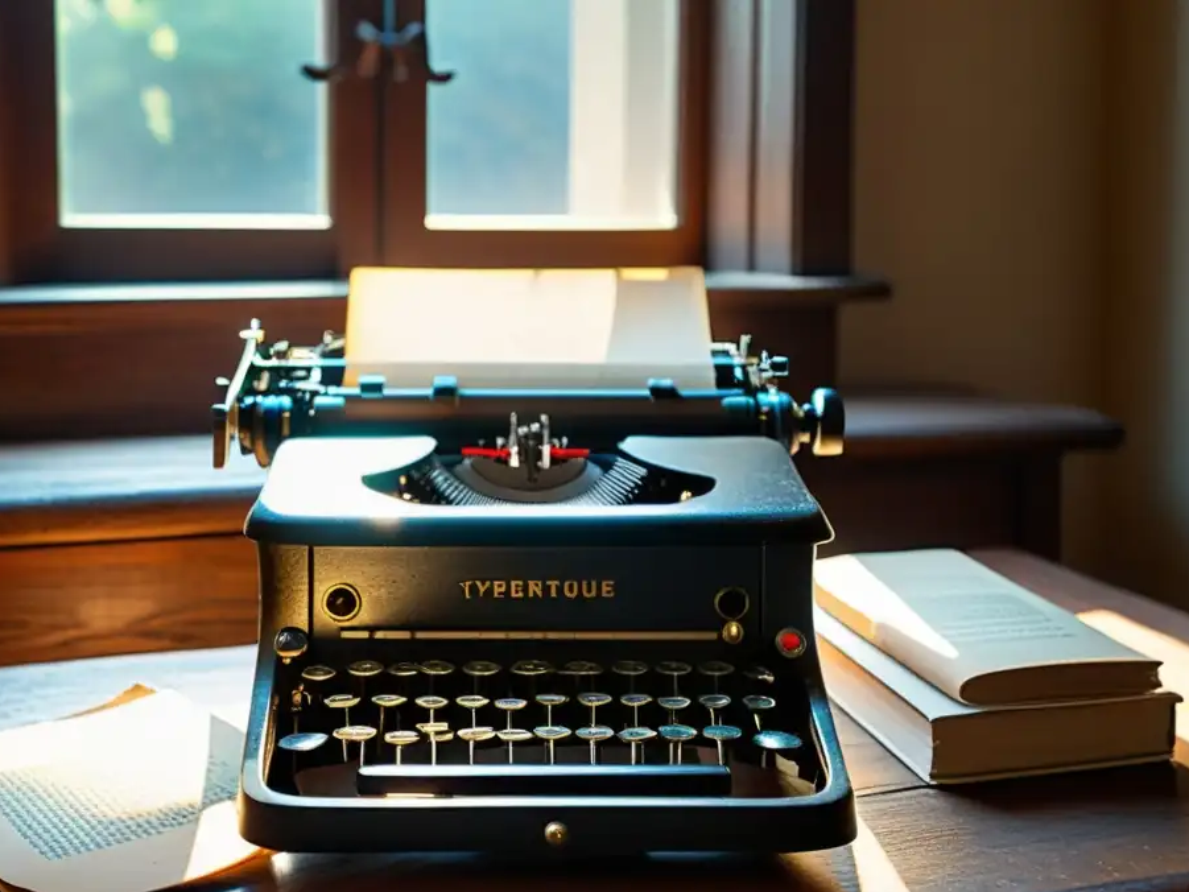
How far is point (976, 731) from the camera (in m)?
0.970
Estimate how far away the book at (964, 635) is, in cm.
105.5
